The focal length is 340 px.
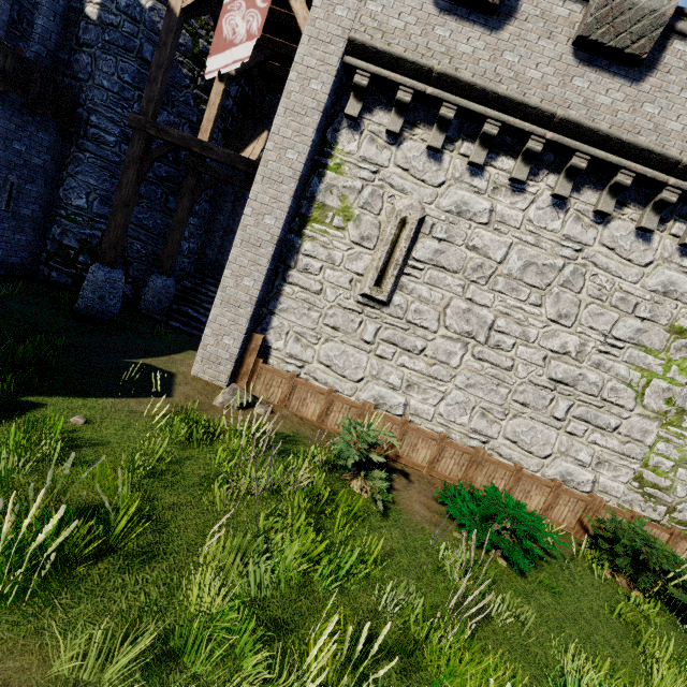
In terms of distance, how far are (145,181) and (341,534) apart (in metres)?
12.4

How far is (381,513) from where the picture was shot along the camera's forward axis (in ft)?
20.7

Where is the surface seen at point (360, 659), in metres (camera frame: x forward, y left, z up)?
(3.65, -0.18, -3.36)

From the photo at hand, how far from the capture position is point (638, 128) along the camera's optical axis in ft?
23.0

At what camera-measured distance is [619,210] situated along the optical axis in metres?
7.68

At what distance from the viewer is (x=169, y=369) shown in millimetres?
8258

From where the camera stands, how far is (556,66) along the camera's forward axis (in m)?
6.99

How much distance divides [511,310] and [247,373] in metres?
6.58

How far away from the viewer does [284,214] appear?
7836 mm

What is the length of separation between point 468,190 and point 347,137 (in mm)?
3060

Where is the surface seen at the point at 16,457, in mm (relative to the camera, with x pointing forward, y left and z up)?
(3975, 3782, -1323)

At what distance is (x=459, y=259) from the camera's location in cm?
810

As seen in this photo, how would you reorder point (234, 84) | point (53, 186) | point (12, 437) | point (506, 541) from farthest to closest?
point (234, 84) → point (53, 186) → point (506, 541) → point (12, 437)

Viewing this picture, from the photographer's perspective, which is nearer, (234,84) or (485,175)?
(485,175)

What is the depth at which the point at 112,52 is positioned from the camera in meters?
10.2

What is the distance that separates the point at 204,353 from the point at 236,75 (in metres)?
9.35

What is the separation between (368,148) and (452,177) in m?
2.05

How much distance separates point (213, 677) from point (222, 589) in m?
0.64

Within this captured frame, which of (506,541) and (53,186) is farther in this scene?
(53,186)

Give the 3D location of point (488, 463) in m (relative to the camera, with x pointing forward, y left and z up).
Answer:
(8.45, -3.58, -2.95)

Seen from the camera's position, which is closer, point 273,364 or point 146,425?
point 146,425

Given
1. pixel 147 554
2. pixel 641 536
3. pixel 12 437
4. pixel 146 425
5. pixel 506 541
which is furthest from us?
pixel 641 536

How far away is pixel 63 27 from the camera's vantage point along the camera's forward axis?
10000mm
